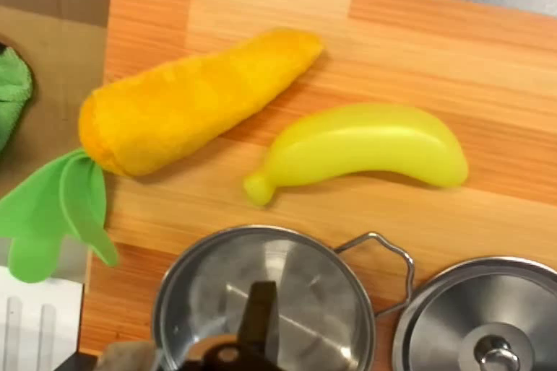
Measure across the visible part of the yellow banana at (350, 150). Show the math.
True size ≈ 8.3 cm
Opposite edges: (264, 159), (458, 140)
Size in pixels = √((458 - 264)² + (159 - 140)²) = 195 px
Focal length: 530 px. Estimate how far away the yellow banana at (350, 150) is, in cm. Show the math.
Distance = focal length · true size / size in pixels = 530 · 8.3 / 195 = 22.6 cm
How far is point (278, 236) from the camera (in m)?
0.24
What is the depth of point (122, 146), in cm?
21.7
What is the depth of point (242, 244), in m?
0.24
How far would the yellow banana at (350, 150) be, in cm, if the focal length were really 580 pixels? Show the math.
Distance = focal length · true size / size in pixels = 580 · 8.3 / 195 = 24.7 cm
